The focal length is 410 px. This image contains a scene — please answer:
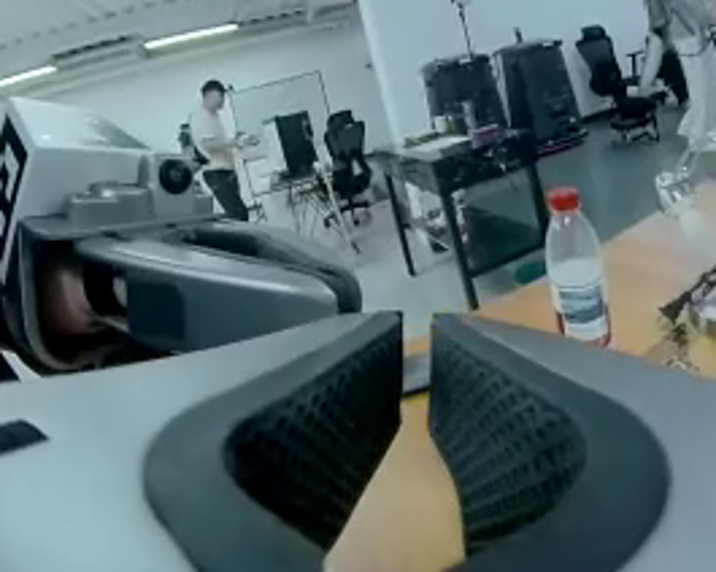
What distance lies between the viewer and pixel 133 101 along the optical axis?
14.436 ft

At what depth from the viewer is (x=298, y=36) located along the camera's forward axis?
14.058ft

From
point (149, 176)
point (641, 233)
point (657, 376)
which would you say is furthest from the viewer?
point (641, 233)

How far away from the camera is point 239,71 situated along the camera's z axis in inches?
170.93

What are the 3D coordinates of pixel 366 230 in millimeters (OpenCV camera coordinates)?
(72, -524, 4002)

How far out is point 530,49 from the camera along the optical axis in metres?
2.948

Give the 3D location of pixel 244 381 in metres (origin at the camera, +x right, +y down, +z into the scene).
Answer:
(-0.021, 0.018, 0.081)

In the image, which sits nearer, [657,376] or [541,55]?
[657,376]

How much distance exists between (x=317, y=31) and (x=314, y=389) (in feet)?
17.158

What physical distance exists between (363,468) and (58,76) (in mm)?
6068

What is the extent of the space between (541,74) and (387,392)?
3820 millimetres

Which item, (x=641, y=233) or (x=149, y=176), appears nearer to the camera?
(x=149, y=176)

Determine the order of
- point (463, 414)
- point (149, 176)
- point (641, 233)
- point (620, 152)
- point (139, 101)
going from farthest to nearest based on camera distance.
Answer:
1. point (139, 101)
2. point (620, 152)
3. point (641, 233)
4. point (149, 176)
5. point (463, 414)

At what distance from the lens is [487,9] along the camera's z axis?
2945 millimetres

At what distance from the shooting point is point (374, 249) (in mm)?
3491

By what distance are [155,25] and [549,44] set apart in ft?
14.450

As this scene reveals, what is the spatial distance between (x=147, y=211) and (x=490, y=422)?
0.160 meters

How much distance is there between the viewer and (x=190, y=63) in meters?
4.295

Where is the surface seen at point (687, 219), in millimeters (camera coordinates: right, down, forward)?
(474, -60, 483)

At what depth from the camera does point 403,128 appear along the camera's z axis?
3119mm

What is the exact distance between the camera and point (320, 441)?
3.71 inches

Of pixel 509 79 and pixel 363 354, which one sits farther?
pixel 509 79
